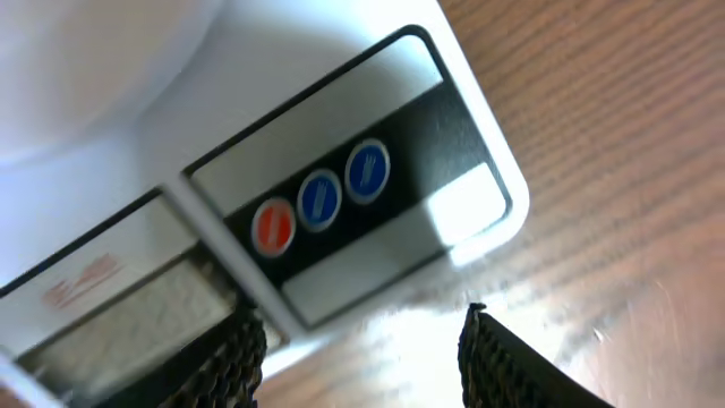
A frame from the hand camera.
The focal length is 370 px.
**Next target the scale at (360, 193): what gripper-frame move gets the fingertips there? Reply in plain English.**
The move is 0 millimeters to the left, 33 millimeters up and 15 millimeters forward.

